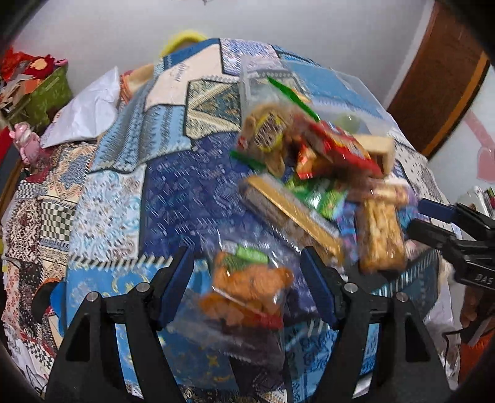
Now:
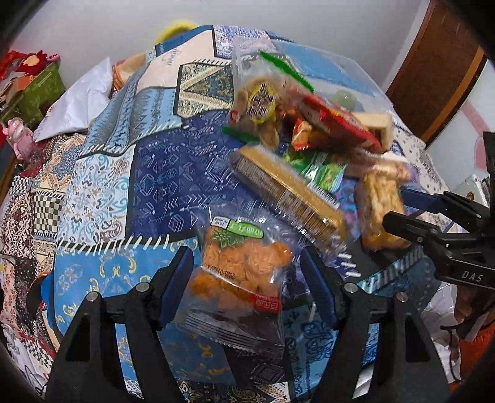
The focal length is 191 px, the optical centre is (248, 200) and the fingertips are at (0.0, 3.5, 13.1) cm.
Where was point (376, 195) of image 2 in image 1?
[375, 220]
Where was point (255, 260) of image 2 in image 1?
[260, 282]
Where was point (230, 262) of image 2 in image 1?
[238, 284]
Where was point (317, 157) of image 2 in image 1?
[320, 184]
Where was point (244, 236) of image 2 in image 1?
[251, 262]
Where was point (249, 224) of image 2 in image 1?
[256, 251]
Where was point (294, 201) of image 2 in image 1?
[297, 230]
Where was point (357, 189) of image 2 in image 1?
[357, 213]
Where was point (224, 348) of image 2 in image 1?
[229, 359]
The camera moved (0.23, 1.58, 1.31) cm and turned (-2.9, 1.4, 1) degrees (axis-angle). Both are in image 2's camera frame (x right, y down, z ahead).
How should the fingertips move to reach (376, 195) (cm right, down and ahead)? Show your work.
Same point in image 1: (375, 220)
Lens distortion: too large to triangulate
Estimated depth ≈ 15.6 cm
Right of the camera ≈ 12.6 cm
Down from the camera ≈ -0.5 cm
Offset = (right, down, depth) - fingertips = (12.6, -0.5, 15.6) - (0.0, 3.5, 13.1) = (12.6, -4.0, 2.5) cm
Between the fingers? no
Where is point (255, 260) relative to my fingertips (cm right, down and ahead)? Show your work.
Same point in image 1: (260, 282)
Lens distortion: too large to triangulate
Estimated depth ≈ 12.8 cm
Right of the camera ≈ 0.5 cm
Down from the camera ≈ 4.2 cm
Offset = (right, down, depth) - fingertips = (0.5, 4.2, 12.8) - (0.0, 3.5, 13.1) = (0.5, 0.7, -0.3) cm
Between the fingers? yes
